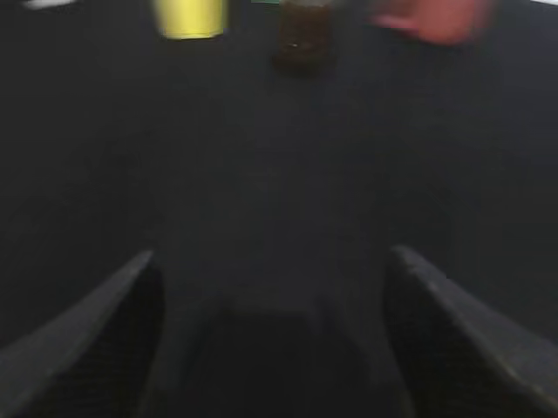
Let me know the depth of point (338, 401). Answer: 233 millimetres.
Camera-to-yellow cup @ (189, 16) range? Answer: 433 millimetres.
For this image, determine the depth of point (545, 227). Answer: 301 millimetres.
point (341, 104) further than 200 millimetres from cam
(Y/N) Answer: Y.
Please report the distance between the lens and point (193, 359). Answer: 245 millimetres.
